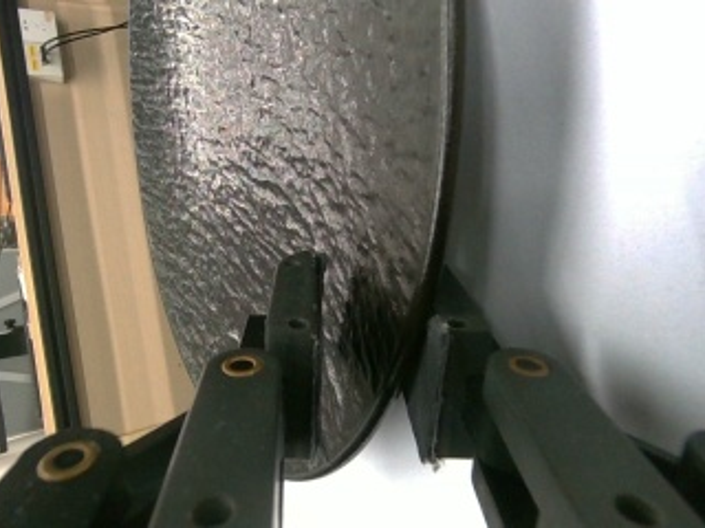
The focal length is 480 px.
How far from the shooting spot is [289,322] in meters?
0.08

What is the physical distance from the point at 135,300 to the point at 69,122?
463 mm

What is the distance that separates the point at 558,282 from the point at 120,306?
1.19 m

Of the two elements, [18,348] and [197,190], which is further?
[18,348]

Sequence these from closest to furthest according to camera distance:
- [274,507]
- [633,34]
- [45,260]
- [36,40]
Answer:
[274,507] < [633,34] < [45,260] < [36,40]

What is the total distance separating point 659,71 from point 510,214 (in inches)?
1.19

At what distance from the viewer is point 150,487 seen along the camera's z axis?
6.3 cm

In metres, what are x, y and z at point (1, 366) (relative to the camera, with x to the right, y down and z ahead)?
(-1.206, 0.352, 1.526)

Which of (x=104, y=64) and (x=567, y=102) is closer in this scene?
(x=567, y=102)

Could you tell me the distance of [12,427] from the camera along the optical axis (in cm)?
151.4

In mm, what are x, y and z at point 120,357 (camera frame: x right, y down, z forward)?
(-556, 224, 1093)

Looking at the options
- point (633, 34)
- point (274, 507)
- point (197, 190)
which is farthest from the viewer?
point (197, 190)

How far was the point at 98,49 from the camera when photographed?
1157mm

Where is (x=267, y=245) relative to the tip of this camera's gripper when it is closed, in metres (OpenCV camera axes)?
(-0.026, -0.013, 0.033)

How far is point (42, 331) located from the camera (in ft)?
2.50

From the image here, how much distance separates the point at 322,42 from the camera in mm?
100

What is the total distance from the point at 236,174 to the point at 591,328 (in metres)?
0.12

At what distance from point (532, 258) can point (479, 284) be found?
0.035 ft

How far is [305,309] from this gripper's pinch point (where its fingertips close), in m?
0.03

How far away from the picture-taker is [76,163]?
1.09m

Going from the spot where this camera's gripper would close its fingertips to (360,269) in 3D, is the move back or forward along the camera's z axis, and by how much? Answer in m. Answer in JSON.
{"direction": "back", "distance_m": 0.019}

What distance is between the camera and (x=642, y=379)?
0.244 feet

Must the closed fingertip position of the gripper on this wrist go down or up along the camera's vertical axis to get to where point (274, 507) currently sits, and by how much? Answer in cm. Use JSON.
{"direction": "down", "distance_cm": 1.7}

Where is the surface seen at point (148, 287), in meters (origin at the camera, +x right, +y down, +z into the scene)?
(-0.512, 0.058, 1.155)

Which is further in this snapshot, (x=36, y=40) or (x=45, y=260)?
(x=36, y=40)

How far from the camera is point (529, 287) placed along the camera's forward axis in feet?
0.29
